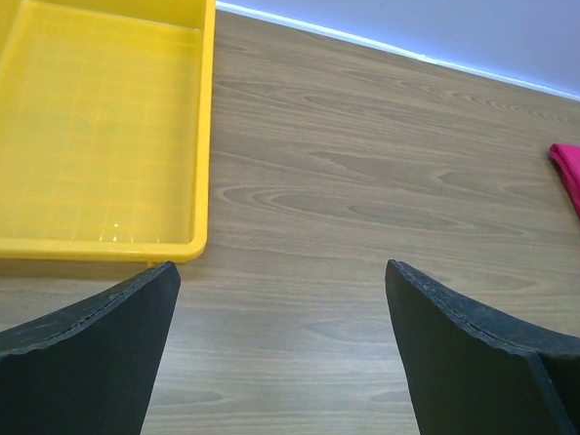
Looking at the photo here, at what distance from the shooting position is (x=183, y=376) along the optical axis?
13.45 inches

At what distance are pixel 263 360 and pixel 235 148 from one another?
0.246 m

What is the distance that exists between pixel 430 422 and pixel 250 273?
1.009 feet

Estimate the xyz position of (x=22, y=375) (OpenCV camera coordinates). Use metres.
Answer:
(-0.047, 0.028, 0.067)

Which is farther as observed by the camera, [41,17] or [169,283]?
[41,17]

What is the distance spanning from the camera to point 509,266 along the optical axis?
491 mm

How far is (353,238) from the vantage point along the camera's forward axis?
0.451 m

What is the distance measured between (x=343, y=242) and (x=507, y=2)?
0.465 meters

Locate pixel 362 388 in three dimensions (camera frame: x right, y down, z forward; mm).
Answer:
(73, 172, 375)

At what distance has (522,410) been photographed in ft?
0.203

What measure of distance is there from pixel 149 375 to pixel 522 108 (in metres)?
0.735

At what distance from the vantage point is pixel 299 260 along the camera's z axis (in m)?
0.421

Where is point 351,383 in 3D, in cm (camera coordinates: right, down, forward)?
(6.1, 16.6, 37.5)

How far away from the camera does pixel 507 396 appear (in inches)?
2.58

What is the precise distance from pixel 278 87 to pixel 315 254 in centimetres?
24.6

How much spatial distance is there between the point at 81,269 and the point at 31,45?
11.57 inches

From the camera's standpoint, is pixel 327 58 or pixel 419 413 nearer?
pixel 419 413

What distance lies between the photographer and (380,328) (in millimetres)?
409

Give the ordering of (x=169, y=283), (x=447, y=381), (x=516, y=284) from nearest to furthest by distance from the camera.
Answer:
1. (x=447, y=381)
2. (x=169, y=283)
3. (x=516, y=284)

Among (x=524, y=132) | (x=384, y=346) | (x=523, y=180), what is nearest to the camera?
(x=384, y=346)

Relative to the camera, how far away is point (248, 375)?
13.99 inches

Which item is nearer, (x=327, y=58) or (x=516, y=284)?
(x=516, y=284)

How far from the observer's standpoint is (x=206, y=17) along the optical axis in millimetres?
467
